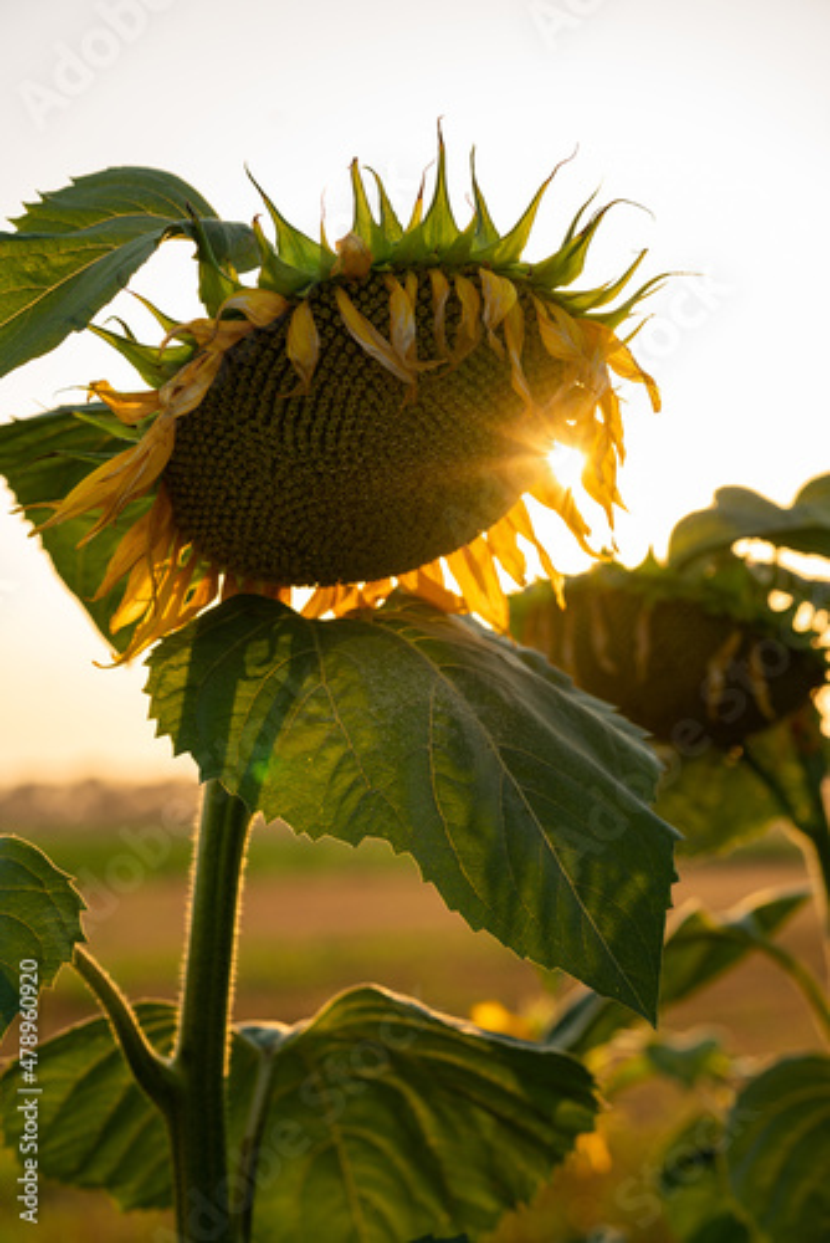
**Question:** How far off is the green leaf near (436, 771) from whoever took this picture? Report lengths in cm.
**Answer:** 84

**Question:** So how far is the dark seed disc near (354, 453) from the yellow petal near (518, 351)? Report lengths in cm.
**Answer:** 8

**Question:** How far does the camera sit from the sunflower near (364, 418)? Report lengths in cm.
**Answer:** 86

**Question:** depth from camera for point (369, 349)
Report lengths in cm.
**Answer:** 85

**Question:** Estimate the distance that separates point (488, 476) and the green leaf near (436, 771). Report lengths in cm.
**Answer:** 13

**Question:** Depth reading at the dark seed disc near (354, 453)? Report lengths in cm.
**Answer:** 87

